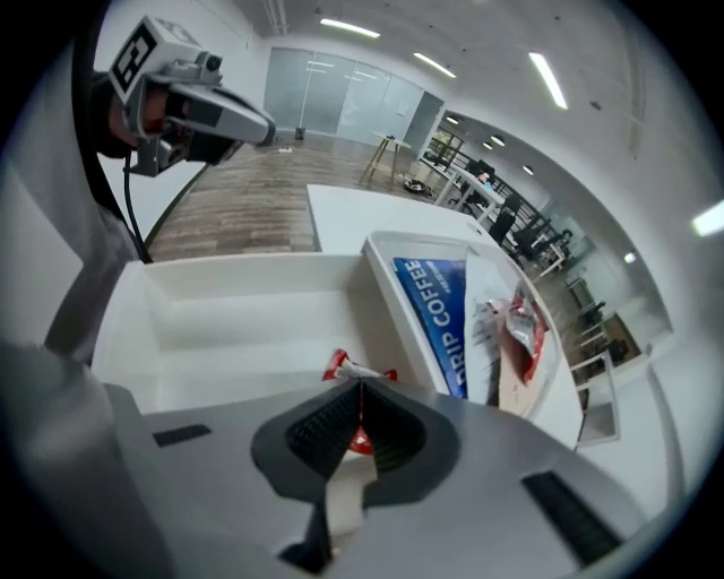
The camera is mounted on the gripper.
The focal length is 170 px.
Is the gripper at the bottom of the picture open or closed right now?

Closed, or nearly so

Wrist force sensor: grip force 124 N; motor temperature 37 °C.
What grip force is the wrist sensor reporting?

124 N

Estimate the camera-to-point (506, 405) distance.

0.08 metres.

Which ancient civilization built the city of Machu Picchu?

The Inca

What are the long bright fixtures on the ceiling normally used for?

They are used to light up the room.

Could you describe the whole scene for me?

A gripper reaches over a white container on a white surface, with a second container beside it holding several packets. Another robotic gripper with a black-and-white marker is at the upper left. Behind them is a bright office-like room with a wood-look floor, glass panels and some desks and chairs.

